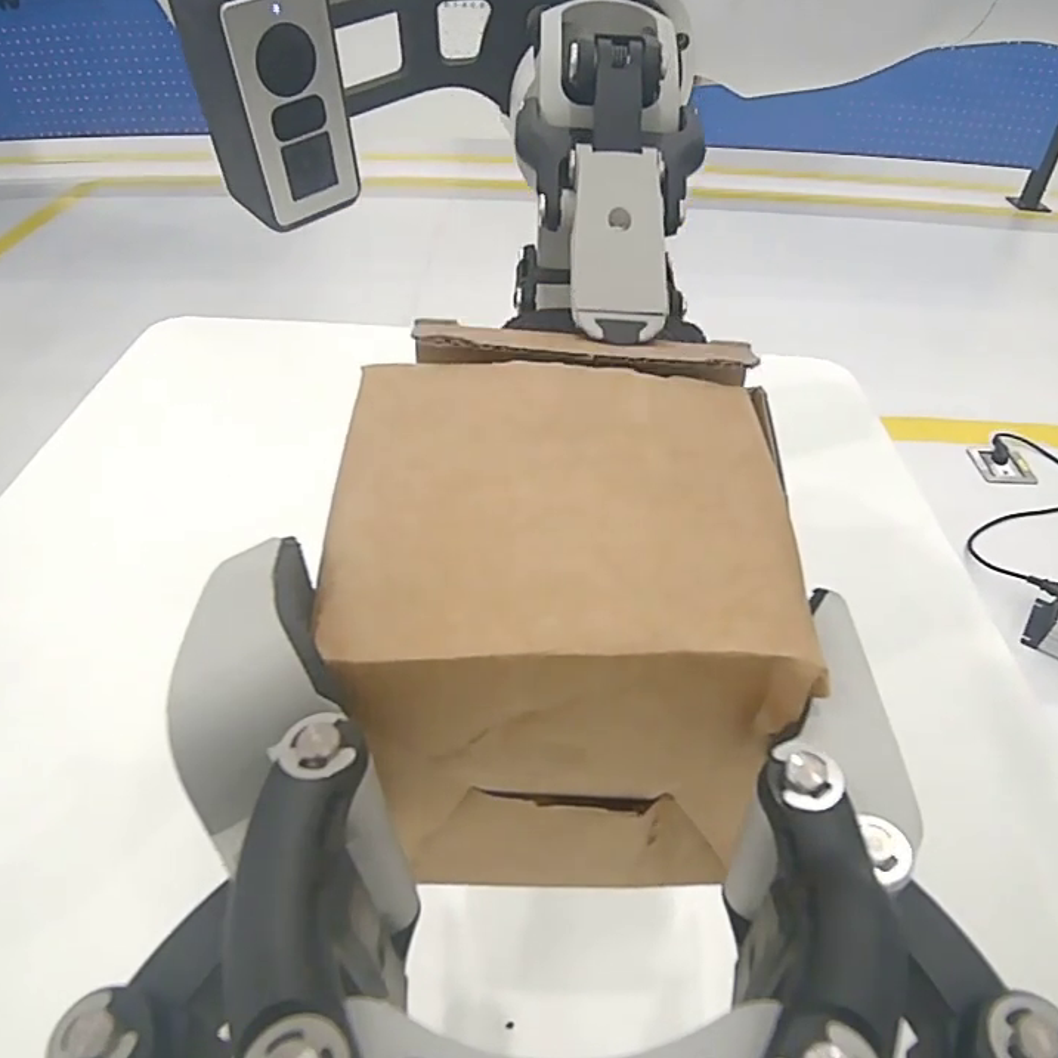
> Wider than 100 millimeters? I mean the carton at pixel x=565, y=560. Return a boolean.
false
> The carton at pixel x=565, y=560 length? Roughly is fine. Answer in a sentence.
The overall length of the carton at pixel x=565, y=560 works out to 102 millimeters.
> Give me the depth of the carton at pixel x=565, y=560. Roughly is fine. Answer in a sentence.
The range from the camera to the carton at pixel x=565, y=560 is 109 millimeters.
